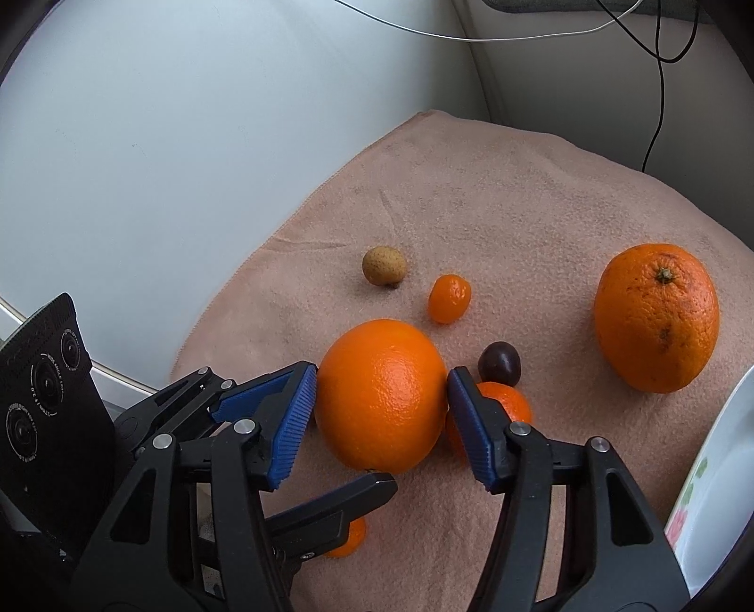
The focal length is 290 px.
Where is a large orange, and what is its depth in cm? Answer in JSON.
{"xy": [381, 406], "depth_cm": 10.5}
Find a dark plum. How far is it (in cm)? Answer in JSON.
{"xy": [498, 364], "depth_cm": 12.9}
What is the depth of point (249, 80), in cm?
18.3
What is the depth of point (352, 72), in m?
0.235
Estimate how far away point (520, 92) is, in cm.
30.1
